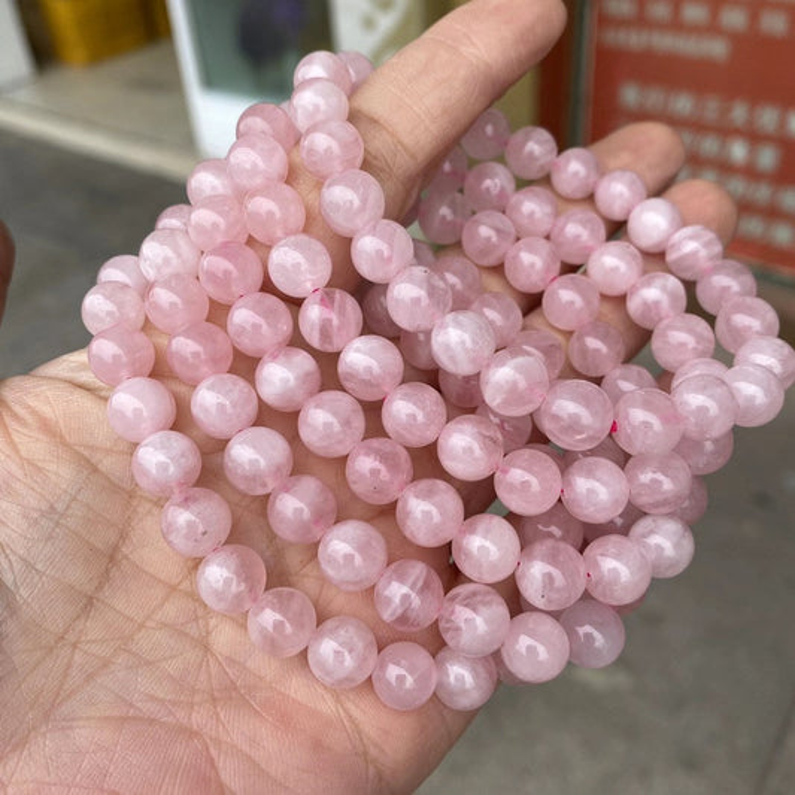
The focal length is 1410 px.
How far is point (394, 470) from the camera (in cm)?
20.4
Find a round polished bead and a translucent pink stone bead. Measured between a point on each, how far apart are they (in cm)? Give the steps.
Round polished bead: at (282, 622), depth ≈ 19.7 cm
Translucent pink stone bead: at (576, 415), depth ≈ 20.0 cm
Gap in the image plane ≈ 5.0 cm
Depth gap = 20.0 - 19.7 = 0.3 cm
Total distance = √(gap in the image plane² + depth gap²) = √(5.0² + 0.3²) = 5.0 cm
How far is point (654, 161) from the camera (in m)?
0.26
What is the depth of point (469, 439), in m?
0.20
